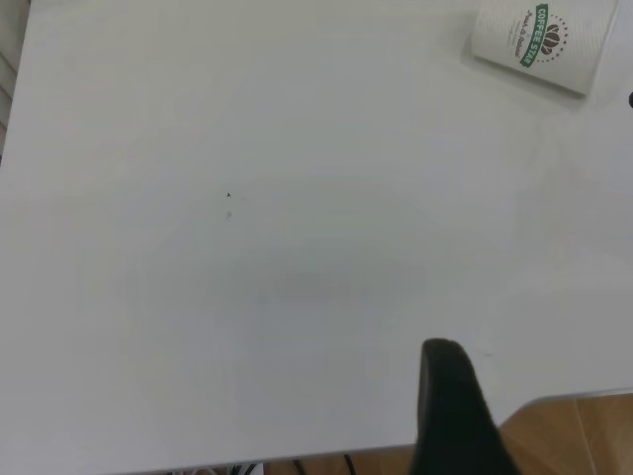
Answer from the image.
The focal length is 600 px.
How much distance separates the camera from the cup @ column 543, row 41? 0.550 m
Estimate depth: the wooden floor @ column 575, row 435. 1.266 m
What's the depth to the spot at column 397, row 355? 0.482 m
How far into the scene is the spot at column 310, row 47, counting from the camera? 0.630 m
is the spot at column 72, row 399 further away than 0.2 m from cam yes
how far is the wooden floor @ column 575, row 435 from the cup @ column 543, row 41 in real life 0.976 m
